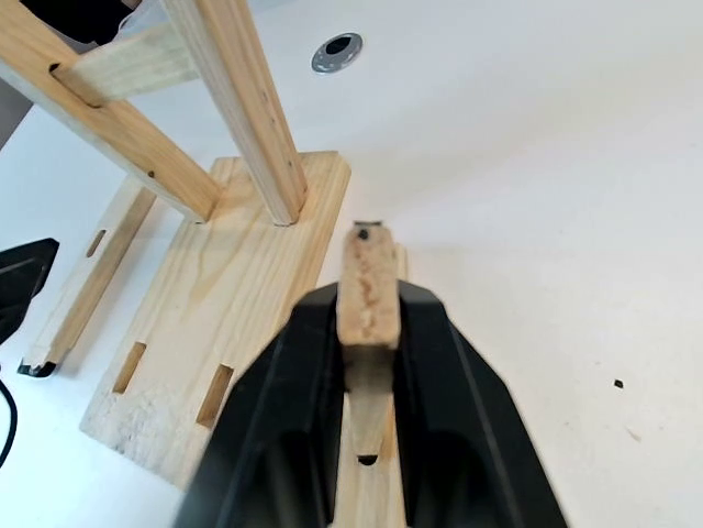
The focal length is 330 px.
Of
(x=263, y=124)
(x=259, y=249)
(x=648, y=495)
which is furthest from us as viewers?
(x=259, y=249)

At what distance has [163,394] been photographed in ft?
0.709

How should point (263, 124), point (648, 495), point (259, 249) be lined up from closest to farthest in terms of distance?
point (648, 495), point (263, 124), point (259, 249)

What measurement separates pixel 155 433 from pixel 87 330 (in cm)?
17.0

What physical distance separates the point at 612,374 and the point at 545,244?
0.074m

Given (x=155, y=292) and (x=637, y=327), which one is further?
(x=155, y=292)

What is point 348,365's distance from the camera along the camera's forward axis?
0.074 metres

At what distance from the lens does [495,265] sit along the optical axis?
19.6 centimetres

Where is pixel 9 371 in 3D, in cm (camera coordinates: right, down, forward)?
(-34.6, 9.2, 32.7)

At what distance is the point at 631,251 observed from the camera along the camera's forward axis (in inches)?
6.79

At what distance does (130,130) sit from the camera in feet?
0.752

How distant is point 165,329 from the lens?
0.790 ft

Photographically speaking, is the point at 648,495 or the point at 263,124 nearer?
the point at 648,495

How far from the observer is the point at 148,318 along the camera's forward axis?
0.252 m

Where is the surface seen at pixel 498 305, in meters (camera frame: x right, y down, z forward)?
(0.079, 0.015, 0.186)

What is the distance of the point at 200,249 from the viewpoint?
0.265m

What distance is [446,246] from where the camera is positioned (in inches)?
8.36

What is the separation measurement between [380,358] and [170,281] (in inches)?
9.58

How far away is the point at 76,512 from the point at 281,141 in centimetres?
29.2

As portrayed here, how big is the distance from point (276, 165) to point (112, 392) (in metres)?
0.193

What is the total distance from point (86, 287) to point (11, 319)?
19.6cm

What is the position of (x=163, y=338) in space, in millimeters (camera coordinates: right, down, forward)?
(-138, 42, 238)
